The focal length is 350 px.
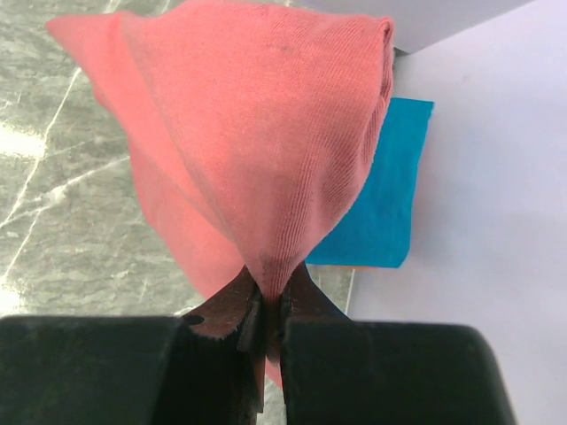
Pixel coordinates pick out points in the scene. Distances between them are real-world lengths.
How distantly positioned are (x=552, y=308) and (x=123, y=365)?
35.8 cm

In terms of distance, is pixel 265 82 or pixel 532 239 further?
pixel 532 239

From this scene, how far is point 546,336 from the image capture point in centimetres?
29.2

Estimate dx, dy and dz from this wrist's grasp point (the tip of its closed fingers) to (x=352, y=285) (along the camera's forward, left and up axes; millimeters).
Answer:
(363, -96, -92)

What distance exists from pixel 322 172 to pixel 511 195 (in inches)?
11.54

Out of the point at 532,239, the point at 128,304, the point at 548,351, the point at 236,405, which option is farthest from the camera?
the point at 128,304

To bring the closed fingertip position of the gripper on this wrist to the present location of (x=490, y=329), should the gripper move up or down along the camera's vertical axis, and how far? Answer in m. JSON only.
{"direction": "down", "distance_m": 0.098}

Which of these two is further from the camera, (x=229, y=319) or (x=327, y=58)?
(x=327, y=58)

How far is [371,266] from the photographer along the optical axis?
1.326 feet

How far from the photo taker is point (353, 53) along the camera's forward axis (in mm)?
126

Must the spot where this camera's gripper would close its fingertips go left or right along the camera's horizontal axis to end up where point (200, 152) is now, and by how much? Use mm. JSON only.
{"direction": "left", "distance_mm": 32}

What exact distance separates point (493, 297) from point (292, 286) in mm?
318

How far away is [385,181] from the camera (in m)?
0.40

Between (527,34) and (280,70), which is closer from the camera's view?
(280,70)

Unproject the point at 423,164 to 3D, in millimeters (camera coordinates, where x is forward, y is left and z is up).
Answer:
(449, -171, 60)

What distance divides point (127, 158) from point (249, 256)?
29.2 centimetres

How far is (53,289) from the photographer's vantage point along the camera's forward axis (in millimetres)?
350

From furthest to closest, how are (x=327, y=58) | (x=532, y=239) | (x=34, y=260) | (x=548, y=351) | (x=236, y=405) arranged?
(x=34, y=260) → (x=532, y=239) → (x=548, y=351) → (x=327, y=58) → (x=236, y=405)

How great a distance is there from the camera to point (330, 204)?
0.13 metres

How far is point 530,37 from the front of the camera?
1.130 ft

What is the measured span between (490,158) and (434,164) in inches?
2.93

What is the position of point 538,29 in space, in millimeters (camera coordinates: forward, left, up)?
(338, -243, 177)

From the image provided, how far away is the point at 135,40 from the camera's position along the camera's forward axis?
6.42 inches

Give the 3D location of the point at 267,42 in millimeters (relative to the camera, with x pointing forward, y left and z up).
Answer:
(134, 9, 65)

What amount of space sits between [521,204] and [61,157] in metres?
0.45

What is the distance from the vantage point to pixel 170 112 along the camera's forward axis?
155 mm

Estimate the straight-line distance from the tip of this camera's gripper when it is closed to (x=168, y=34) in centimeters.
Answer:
10.8
